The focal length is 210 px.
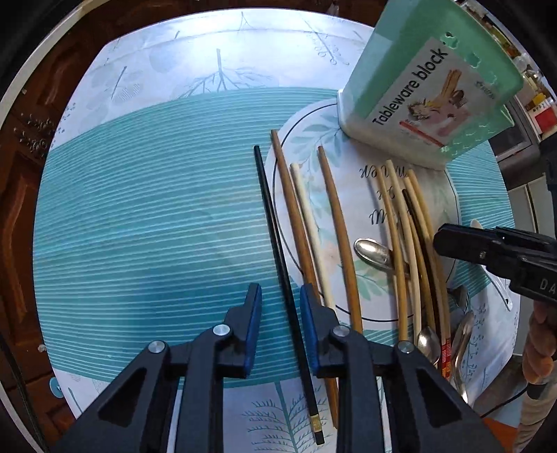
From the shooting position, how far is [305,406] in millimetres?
132

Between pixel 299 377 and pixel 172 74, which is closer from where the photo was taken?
pixel 299 377

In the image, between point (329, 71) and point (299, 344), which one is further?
point (329, 71)

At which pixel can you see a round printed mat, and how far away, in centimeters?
(348, 216), 16.6 centimeters

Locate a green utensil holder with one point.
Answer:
(428, 87)

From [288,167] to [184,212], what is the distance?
0.294ft

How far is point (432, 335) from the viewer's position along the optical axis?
0.441 ft

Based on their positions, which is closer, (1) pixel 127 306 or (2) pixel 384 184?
(1) pixel 127 306

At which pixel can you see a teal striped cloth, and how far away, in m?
(157, 227), 0.146 m

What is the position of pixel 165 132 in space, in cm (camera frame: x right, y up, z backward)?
(-10.2, 9.4, -16.0)

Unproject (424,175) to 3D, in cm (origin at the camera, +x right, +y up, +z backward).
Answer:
(16.1, 6.7, -18.7)

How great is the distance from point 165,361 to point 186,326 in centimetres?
8.3

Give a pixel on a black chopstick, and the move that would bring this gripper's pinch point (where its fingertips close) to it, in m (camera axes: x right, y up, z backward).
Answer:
(275,237), offset (-0.001, 0.034, -0.023)

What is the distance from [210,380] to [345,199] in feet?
0.518

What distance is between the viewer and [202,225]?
15.0 centimetres

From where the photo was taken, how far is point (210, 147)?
0.532 ft

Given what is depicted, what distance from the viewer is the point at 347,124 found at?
16.9 centimetres

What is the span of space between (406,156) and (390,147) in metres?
0.023

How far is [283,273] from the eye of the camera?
14.8 centimetres

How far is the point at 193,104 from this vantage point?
0.168 meters

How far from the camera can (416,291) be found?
0.469ft
